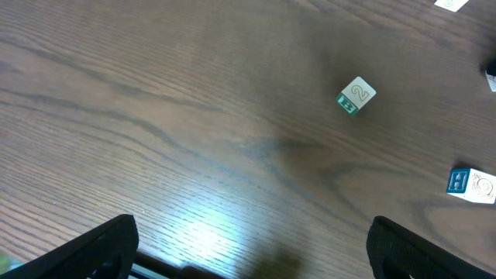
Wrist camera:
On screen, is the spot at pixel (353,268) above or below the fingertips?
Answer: Below
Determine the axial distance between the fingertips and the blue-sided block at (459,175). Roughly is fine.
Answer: Approximately 17 cm
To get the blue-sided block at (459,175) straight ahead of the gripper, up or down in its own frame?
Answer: Down
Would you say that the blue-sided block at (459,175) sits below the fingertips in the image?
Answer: No
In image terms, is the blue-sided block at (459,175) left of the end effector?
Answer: No
